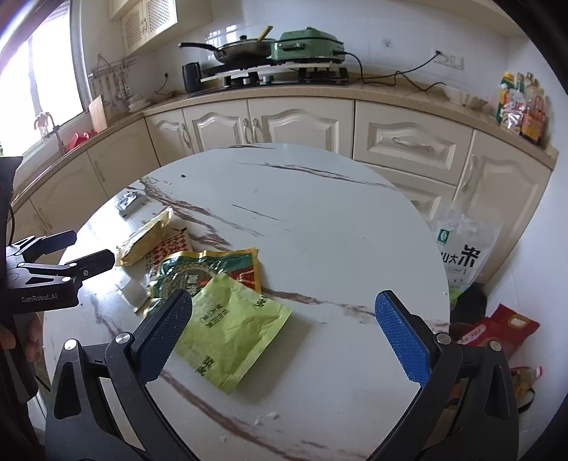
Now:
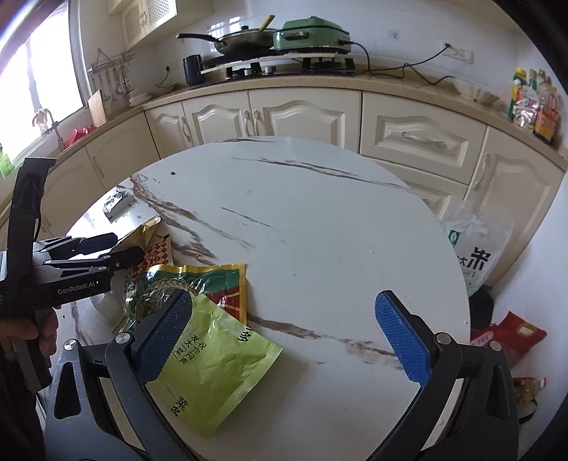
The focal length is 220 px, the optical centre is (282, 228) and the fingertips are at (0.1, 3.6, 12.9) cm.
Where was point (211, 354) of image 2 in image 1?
[233, 317]
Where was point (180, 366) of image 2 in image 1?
[206, 329]
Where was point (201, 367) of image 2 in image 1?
[225, 329]
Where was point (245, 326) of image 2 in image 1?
[260, 295]
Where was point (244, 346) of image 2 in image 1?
[261, 310]
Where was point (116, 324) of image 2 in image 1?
[140, 306]
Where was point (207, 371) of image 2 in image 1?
[230, 331]
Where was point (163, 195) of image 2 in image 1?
[176, 195]
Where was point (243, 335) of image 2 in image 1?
[259, 302]
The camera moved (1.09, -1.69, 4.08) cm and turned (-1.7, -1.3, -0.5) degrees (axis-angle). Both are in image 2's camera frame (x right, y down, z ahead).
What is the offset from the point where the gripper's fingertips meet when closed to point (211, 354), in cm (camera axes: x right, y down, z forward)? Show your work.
Match in image 1: (233, 317)
Lens distortion: too large to triangulate
Estimated depth ≈ 12.5 cm
Right of the camera ≈ -4.7 cm
Down from the camera ≈ 8.4 cm
From the fingertips = (right, down, depth) - fingertips = (-4.7, 8.4, 12.5) - (0.1, 3.6, 12.9) = (-4.8, 4.8, -0.4) cm
Between the fingers? no
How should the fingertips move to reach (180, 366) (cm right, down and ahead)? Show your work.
Match in image 1: (206, 329)
Lens distortion: too large to triangulate
Estimated depth ≈ 11.6 cm
Right of the camera ≈ -6.9 cm
Down from the camera ≈ 9.3 cm
From the fingertips = (right, down, depth) - fingertips = (-6.9, 9.3, 11.6) - (0.1, 3.6, 12.9) = (-7.0, 5.7, -1.3) cm
Between the fingers? no
